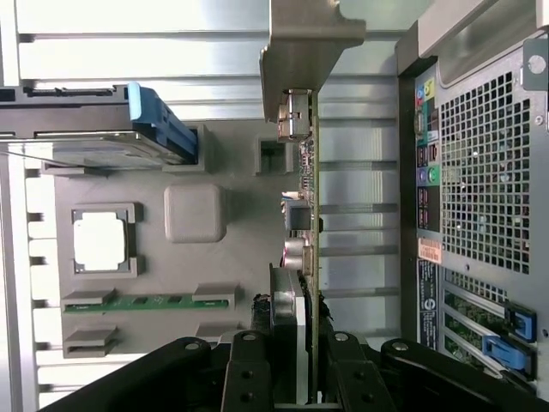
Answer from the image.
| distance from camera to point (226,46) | 30 cm |
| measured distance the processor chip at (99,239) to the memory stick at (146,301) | 7 cm |
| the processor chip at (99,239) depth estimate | 28 cm |
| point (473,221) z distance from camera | 22 cm |
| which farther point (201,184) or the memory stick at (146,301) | the memory stick at (146,301) |
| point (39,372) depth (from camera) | 31 cm |
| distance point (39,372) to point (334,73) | 39 cm |
